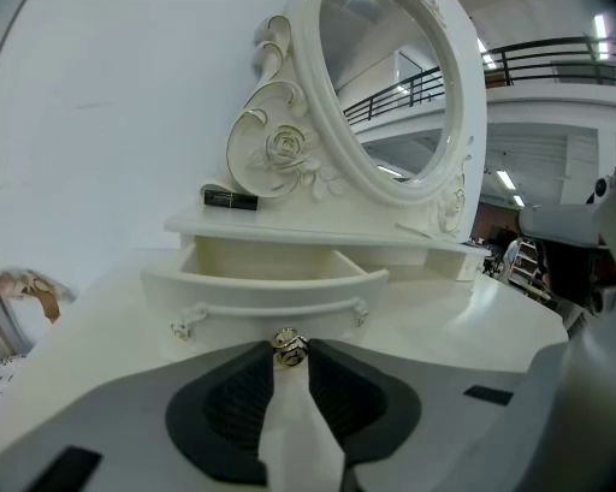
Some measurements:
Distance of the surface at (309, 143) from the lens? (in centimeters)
26.1

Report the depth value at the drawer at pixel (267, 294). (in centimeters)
10.2

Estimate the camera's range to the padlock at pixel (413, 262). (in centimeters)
Not found.

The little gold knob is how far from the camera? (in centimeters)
9.9

